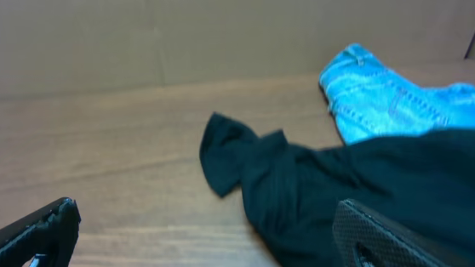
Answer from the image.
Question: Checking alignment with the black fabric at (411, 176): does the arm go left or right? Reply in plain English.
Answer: Easy: right.

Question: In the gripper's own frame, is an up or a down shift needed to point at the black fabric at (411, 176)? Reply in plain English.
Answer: The gripper should go down.

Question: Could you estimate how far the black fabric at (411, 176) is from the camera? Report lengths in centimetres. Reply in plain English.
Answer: Maybe 30.4cm.

